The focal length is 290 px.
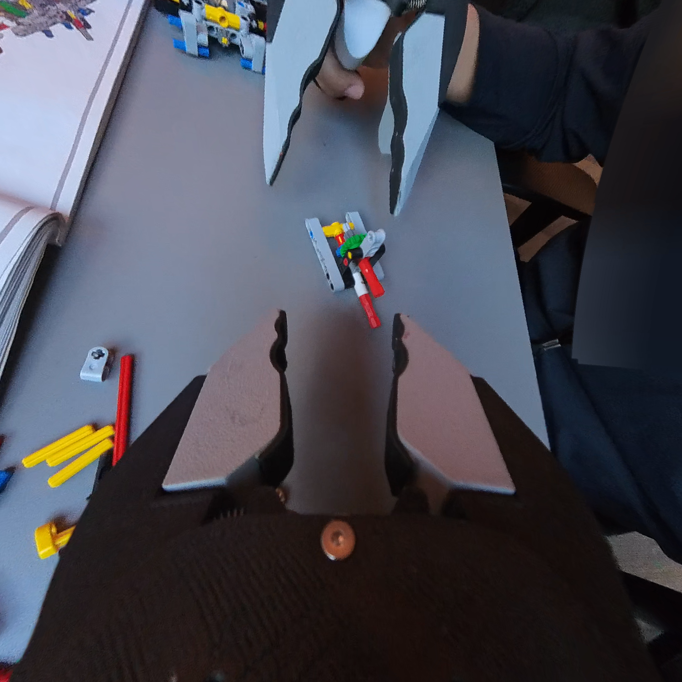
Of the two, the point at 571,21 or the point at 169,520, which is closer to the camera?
the point at 169,520

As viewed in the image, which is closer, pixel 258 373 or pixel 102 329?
pixel 258 373

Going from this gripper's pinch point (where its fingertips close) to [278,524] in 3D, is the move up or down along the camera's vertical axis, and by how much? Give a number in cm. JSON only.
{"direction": "down", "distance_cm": 4.8}

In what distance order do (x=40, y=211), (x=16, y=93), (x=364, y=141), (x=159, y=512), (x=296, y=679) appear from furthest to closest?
(x=364, y=141) > (x=16, y=93) > (x=40, y=211) > (x=159, y=512) > (x=296, y=679)

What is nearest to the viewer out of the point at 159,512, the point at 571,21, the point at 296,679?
the point at 296,679

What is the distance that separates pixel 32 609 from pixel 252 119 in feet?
0.971

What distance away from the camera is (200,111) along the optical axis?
0.206 m

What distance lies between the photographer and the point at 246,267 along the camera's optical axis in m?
0.179

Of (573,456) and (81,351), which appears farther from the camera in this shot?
(573,456)

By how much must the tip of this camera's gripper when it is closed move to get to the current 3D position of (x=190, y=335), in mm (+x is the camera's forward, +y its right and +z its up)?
(2, -81, -12)

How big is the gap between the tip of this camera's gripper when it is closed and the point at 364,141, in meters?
0.199

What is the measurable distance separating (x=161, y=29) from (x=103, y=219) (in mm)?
179

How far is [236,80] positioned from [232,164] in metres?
0.089

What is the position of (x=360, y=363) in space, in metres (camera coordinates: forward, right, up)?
(0.186, 0.013, -0.015)

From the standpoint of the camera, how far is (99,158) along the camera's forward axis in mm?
169

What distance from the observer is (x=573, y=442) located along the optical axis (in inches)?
10.74

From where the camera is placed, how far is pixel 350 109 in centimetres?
26.8

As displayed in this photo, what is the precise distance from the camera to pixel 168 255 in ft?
0.539

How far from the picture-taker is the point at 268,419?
7.7 cm

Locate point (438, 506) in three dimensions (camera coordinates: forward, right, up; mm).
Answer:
(66, 22, -38)

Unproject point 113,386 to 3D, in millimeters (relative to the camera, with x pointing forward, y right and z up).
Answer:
(135, -108, -22)

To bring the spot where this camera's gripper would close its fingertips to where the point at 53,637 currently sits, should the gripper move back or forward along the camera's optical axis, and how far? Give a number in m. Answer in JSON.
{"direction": "back", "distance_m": 0.110}

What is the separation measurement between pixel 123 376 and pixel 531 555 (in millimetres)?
161

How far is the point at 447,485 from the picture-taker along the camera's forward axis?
6.2 cm

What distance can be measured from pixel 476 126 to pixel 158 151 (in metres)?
0.337

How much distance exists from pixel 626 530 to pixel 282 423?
0.485 metres

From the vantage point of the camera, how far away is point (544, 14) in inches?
30.58
